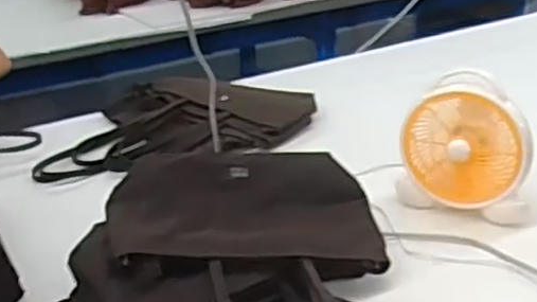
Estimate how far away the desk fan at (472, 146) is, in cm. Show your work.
Endpoints: (485, 71), (485, 218)
Real size ≈ 27.3 cm
Apparent size = 218 − 71 = 147 px
Focal length ≈ 700 px
Depth = focal length × real size ÷ apparent size = 700 × 27.3 ÷ 147 = 130.0 cm
